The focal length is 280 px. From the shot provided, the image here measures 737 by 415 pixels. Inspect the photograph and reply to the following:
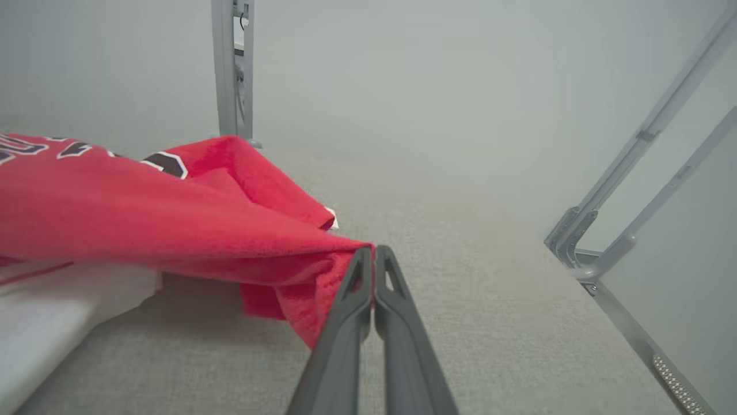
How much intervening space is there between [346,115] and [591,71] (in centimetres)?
55.8

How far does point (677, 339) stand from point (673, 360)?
0.046 meters

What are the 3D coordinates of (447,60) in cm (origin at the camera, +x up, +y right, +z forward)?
(35.8, 16.5, 59.2)

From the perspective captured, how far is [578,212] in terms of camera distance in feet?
2.827

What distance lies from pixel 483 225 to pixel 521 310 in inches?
5.18

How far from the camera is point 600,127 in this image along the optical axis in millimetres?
704

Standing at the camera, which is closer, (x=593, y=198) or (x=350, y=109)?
(x=350, y=109)

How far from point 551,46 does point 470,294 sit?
25.04 inches

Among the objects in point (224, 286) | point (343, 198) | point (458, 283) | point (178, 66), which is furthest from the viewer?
point (178, 66)

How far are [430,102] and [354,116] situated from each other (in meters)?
0.175

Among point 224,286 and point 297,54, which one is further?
point 297,54

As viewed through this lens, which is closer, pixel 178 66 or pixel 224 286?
pixel 224 286

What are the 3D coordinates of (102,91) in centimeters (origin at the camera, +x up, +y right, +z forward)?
(28.9, -55.3, 56.6)

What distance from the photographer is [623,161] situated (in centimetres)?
76.5

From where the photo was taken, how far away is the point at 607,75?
0.627 meters

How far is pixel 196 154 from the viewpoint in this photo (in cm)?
22.9

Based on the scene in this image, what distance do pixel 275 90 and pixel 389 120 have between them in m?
0.257

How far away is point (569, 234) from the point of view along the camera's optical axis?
0.904m

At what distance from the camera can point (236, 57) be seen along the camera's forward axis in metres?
0.565

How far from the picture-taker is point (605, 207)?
0.855m

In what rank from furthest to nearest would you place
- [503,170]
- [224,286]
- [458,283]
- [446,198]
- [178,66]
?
1. [503,170]
2. [178,66]
3. [446,198]
4. [458,283]
5. [224,286]

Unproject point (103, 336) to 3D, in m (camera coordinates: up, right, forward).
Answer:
(-0.055, -0.137, 0.142)

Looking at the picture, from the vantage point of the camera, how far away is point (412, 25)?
550 mm
